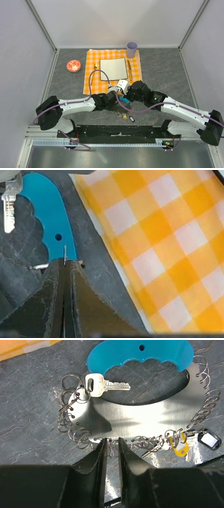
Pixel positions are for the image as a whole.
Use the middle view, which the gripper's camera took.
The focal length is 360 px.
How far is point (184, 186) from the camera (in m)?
0.339
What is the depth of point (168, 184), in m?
0.335
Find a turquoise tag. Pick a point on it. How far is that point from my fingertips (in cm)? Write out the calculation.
Where the fingertips would meet: at (65, 267), depth: about 14.9 cm
Turquoise tag: at (49, 221), depth: about 30.7 cm
Ahead = object depth - fingertip depth = 30.7 - 14.9 = 15.8 cm
Right of the fingertips: about -1.6 cm
Down from the fingertips: about -1.7 cm
Straight-line distance = sqrt(ahead^2 + right^2 + down^2) = sqrt(15.8^2 + (-1.6)^2 + (-1.7)^2) = 16.0 cm
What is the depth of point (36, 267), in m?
0.305
